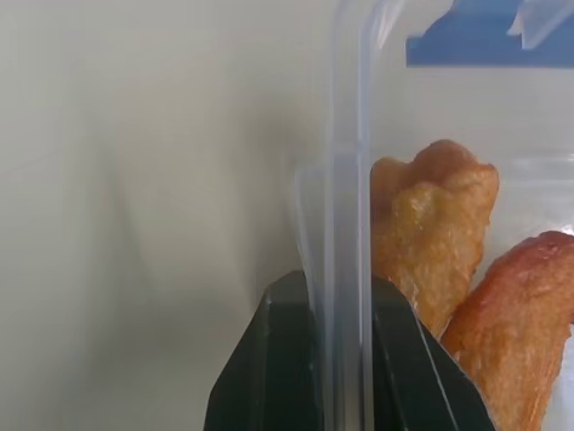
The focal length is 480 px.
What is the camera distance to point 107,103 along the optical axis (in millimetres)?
129

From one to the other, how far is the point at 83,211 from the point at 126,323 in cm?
3.0

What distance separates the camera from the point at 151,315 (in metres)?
0.112

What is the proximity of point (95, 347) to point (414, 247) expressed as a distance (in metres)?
0.073

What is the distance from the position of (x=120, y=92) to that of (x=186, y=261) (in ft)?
0.164

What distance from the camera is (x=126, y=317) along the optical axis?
110mm

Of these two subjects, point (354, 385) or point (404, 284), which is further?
point (404, 284)

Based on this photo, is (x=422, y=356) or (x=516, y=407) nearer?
(x=422, y=356)

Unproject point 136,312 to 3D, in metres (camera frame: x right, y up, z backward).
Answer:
(-0.035, -0.023, -0.111)

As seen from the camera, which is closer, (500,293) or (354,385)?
(354,385)

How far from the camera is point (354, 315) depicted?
0.075 m

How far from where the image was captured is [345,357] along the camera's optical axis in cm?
7.2

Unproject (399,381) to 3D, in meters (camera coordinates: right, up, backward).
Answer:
(0.015, -0.022, -0.063)

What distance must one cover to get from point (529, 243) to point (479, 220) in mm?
23

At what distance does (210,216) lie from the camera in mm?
125

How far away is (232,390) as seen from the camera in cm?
6.2

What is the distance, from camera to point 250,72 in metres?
0.141

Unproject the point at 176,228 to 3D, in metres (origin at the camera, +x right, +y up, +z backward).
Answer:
(-0.028, -0.003, -0.122)

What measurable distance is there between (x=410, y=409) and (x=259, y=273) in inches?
2.65

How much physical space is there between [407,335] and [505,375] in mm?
47

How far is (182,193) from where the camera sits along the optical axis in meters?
0.125
